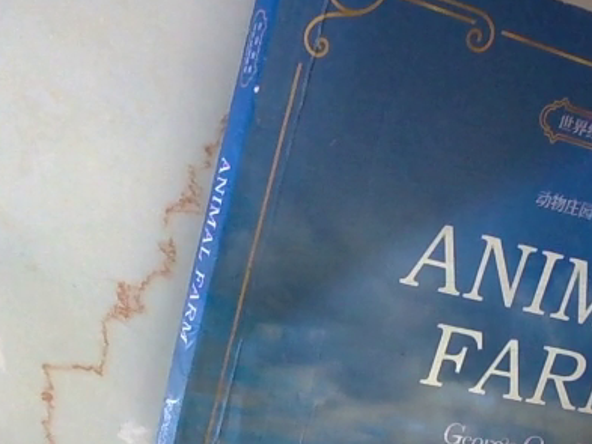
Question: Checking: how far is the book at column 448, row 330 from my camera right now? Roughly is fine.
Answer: 12 centimeters

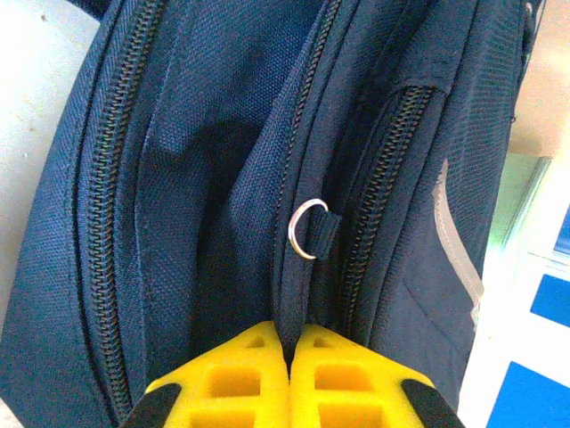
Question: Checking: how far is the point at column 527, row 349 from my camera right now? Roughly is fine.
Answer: 72 centimeters

